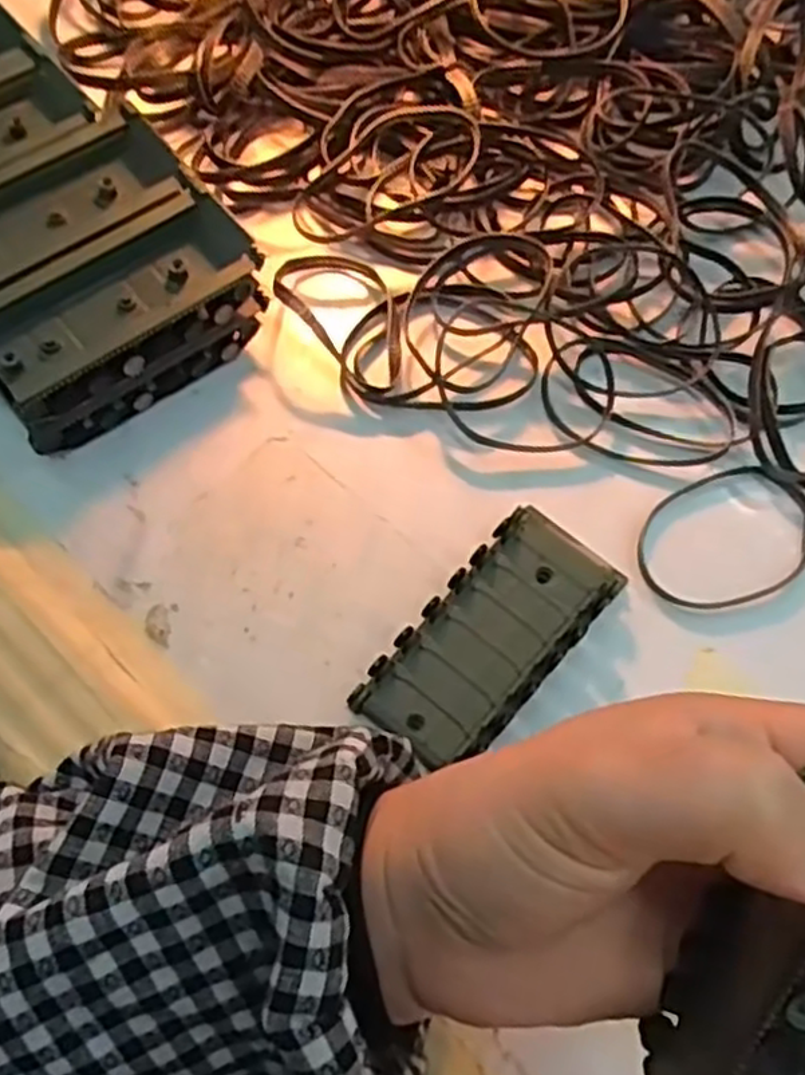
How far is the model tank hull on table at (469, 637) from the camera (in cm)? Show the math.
Endpoints: (570, 534), (399, 736)
Real size ≈ 8.6 cm
Size in the image = √((570 − 399)² + (736 − 534)²) = 265 px
Focal length ≈ 880 px
Distance = focal length × real size ÷ size in the image = 880 × 8.6 ÷ 265 = 28.6 cm
